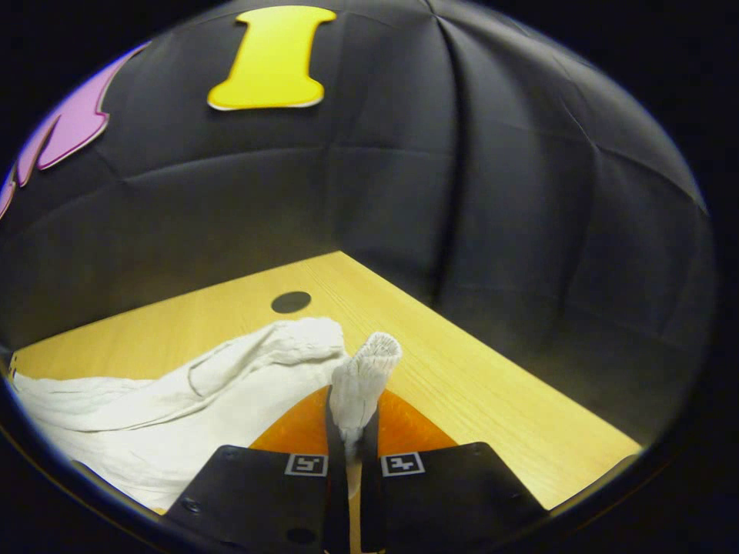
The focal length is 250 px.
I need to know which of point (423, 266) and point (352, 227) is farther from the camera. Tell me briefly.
point (423, 266)

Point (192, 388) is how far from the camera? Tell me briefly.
Maybe 12.1 centimeters.

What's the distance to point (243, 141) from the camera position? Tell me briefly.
Close to 23.1 centimeters.

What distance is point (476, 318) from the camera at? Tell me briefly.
I'd say 46.7 centimeters.

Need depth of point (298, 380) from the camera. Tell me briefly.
I'd estimate 15.6 centimeters.

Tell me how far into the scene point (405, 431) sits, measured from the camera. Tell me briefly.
Point (405, 431) sits about 8.4 centimeters away.

